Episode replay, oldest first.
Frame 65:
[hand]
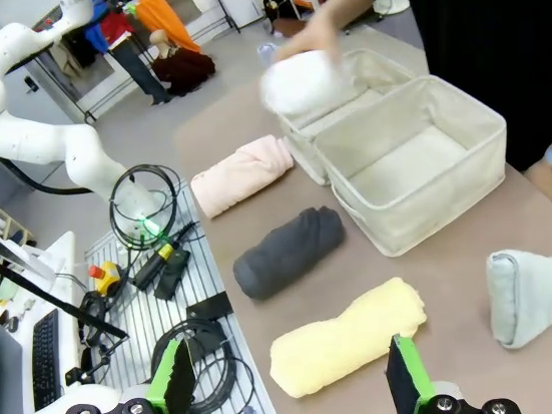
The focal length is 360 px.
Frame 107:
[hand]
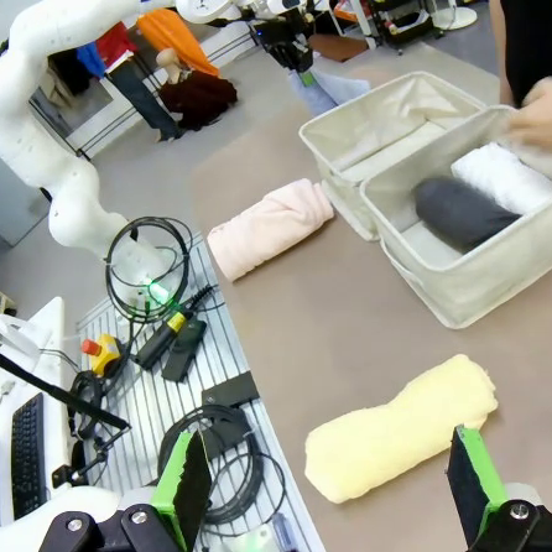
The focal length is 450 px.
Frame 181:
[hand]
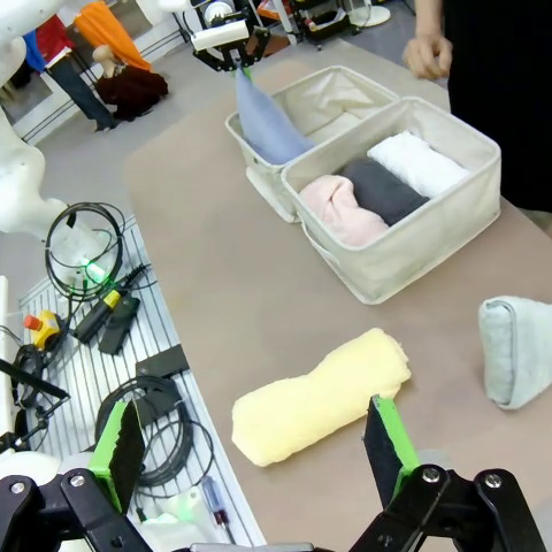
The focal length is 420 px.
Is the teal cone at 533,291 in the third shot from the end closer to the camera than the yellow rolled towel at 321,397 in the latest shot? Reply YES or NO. YES.
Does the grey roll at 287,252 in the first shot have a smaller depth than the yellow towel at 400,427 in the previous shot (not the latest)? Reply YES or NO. NO.
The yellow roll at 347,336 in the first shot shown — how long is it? ~242 mm.
